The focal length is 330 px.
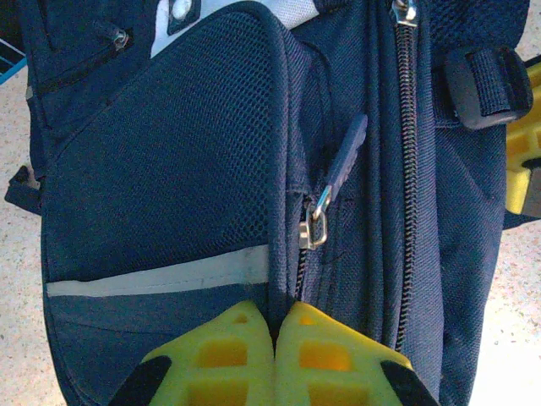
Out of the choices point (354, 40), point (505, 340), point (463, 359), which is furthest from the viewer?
point (505, 340)

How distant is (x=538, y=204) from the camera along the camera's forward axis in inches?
5.91

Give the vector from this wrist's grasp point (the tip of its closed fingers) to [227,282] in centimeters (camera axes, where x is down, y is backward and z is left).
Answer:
(-1.1, -0.4, 1.4)

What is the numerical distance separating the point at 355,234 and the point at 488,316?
216 millimetres

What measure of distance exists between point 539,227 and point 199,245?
276 mm

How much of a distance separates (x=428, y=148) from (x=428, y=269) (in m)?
0.041

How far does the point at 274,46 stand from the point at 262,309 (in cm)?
7.2

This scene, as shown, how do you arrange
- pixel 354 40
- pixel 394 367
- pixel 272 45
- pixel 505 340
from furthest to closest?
pixel 505 340
pixel 354 40
pixel 272 45
pixel 394 367

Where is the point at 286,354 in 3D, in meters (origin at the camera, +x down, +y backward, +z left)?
(0.030, -0.064, -0.003)

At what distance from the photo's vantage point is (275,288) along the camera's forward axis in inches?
3.36

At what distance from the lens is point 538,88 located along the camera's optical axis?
150mm

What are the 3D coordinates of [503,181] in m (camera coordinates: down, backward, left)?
(-0.008, -0.125, -0.090)

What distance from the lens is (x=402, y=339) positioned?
0.343 feet

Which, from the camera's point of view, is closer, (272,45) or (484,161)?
(272,45)

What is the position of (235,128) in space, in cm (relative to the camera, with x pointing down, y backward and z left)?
(-2.2, -9.7, 1.0)

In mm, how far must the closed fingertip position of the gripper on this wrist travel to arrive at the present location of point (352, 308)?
30

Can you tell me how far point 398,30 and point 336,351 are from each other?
100mm

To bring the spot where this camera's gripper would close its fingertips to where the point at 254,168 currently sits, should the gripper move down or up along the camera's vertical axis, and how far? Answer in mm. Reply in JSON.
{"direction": "up", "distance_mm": 44}

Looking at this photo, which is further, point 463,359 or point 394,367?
point 463,359

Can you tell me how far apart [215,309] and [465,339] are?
0.342 ft

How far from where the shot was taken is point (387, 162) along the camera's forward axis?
10.7cm

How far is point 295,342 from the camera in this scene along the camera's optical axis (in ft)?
0.225

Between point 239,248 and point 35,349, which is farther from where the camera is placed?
point 35,349

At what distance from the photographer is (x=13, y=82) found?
0.364 meters

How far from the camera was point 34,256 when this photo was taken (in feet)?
1.101

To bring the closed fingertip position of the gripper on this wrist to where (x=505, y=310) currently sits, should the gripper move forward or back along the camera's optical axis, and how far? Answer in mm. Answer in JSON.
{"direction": "forward", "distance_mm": 159}

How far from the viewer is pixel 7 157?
35.5 cm
